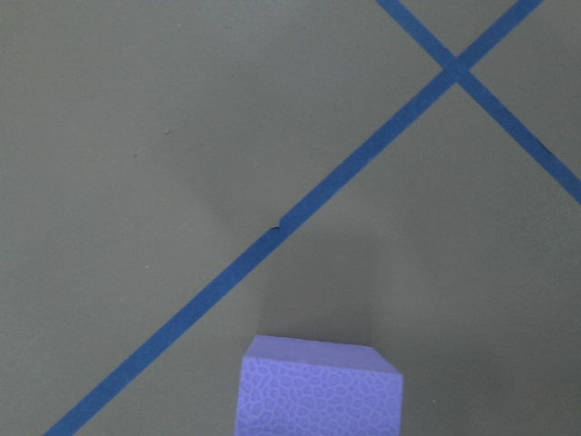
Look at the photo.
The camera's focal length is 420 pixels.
the depth at the surface at (x=490, y=262)? (in inches) Return JSON. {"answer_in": 8.8}
the depth at the surface at (x=403, y=173)? (in inches) Return JSON. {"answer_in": 9.0}
the depth at the surface at (x=322, y=154)? (in inches) Return JSON. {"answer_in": 9.0}
